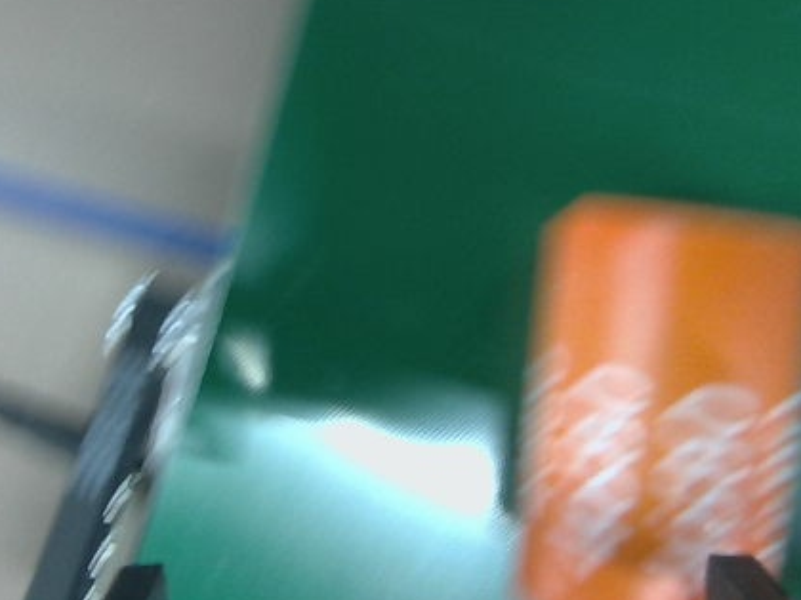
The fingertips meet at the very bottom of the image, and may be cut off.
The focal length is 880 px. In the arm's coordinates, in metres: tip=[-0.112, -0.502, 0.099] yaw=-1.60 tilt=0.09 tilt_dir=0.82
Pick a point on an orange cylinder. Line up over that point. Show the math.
Orange cylinder: pixel (679, 309)
Going straight down, the gripper lands at: (428, 515)
Gap right in the image ≈ 0.049 m
Gap up in the image ≈ 0.047 m
Image right, in the arm's axes = (cos(yaw), sin(yaw)) = (cos(-1.60), sin(-1.60)) = (-0.029, -1.000)
Image up, in the arm's axes = (-sin(yaw), cos(yaw)) = (1.000, -0.029)
Move = gap right × image right + gap up × image up = 0.049 × (-0.029, -1.000) + 0.047 × (1.000, -0.029) = (0.046, -0.050) m
Goal = tip + move = (-0.112, -0.502) + (0.046, -0.050) = (-0.066, -0.552) m
Length of the move = √(0.046² + (-0.050)²) = 0.068 m
Lined up before moving (within 0.02 m)? 0.068 ≥ 0.02, so no
